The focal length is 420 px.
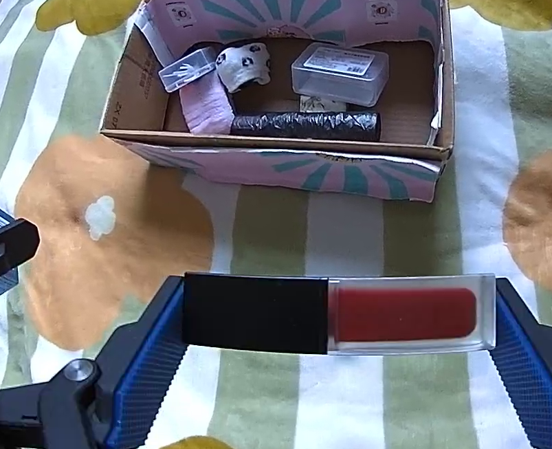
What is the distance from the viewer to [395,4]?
0.326 m

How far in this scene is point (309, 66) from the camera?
0.363 meters

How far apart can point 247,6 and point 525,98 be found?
0.290 meters

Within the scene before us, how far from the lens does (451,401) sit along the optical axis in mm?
286

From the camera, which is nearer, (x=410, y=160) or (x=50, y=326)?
(x=410, y=160)

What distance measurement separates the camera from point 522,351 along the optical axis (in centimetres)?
7.9

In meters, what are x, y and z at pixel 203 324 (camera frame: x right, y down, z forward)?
(-0.019, 0.026, 0.105)

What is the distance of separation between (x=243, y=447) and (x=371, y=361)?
12.4cm

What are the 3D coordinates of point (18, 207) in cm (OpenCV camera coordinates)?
(-30.5, -0.9, 42.9)

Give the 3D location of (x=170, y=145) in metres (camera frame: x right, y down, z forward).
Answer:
(-0.090, -0.064, 0.341)

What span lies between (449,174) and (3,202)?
0.501 meters

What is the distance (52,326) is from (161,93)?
26.8 cm

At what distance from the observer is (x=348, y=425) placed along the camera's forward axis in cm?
29.6

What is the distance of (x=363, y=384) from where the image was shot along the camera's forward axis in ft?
1.020

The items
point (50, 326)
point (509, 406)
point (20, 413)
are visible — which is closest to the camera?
point (20, 413)

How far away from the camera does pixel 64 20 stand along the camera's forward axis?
0.507 m

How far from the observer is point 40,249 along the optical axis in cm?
40.8

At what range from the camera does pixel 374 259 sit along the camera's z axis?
0.348 meters

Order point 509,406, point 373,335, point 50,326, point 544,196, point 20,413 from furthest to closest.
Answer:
point 50,326, point 544,196, point 509,406, point 373,335, point 20,413

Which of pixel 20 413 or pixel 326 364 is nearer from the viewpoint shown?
pixel 20 413

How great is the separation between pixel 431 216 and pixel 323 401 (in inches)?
7.16

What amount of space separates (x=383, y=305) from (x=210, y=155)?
0.903 ft

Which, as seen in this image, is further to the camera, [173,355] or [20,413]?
[173,355]
